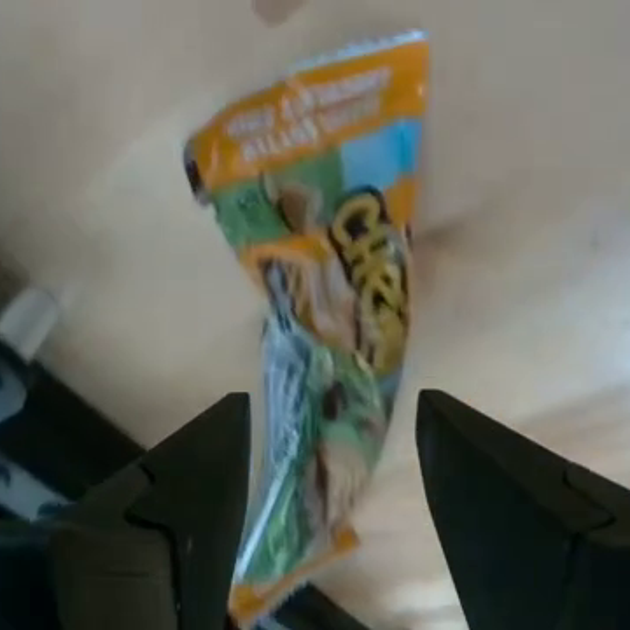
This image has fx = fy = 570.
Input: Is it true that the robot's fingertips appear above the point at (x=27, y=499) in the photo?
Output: yes
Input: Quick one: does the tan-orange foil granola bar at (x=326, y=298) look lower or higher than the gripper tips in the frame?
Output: higher
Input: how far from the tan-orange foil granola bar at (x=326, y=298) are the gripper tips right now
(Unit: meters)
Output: ~0.024 m
